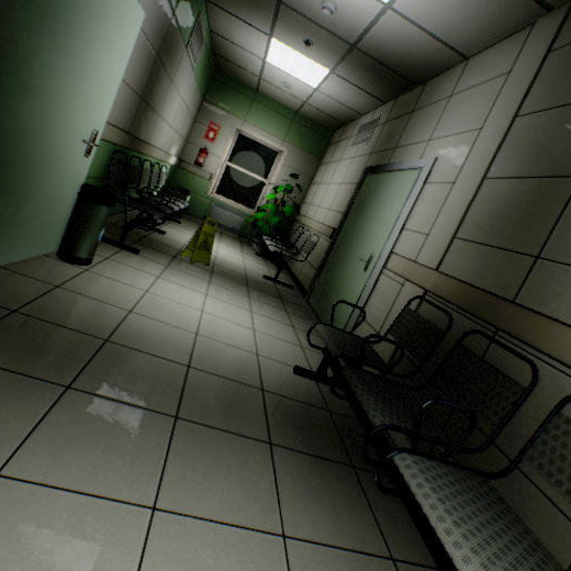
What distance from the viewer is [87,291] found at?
2601 mm

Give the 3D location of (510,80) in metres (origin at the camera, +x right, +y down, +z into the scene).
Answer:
(1.78, -1.63, 2.62)

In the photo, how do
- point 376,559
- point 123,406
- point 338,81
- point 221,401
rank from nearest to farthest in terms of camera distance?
point 376,559 → point 123,406 → point 221,401 → point 338,81

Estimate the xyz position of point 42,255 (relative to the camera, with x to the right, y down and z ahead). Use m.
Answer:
(-1.88, -0.25, 2.77)

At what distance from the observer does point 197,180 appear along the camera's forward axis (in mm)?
8012

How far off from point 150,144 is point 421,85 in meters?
3.76

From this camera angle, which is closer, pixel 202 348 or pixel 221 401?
pixel 221 401

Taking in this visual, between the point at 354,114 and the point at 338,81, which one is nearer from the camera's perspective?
the point at 338,81

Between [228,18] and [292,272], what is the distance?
420 centimetres

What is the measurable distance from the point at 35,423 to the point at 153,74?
13.0ft

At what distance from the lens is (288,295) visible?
5.21 meters

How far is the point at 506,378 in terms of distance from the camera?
1741mm

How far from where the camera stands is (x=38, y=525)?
1.10 metres

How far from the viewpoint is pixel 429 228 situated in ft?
9.85

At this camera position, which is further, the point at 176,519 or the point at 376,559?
the point at 376,559

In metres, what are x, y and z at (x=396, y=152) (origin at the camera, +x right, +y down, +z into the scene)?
(1.40, -1.68, 4.25)

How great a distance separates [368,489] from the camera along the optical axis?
189 cm

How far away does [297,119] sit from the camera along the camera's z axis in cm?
794

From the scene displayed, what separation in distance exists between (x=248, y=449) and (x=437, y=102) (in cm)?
388

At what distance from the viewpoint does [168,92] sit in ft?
16.0

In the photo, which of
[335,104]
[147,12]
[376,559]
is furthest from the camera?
[335,104]

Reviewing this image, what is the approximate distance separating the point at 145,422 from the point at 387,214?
10.3 ft

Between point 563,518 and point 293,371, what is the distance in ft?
5.71
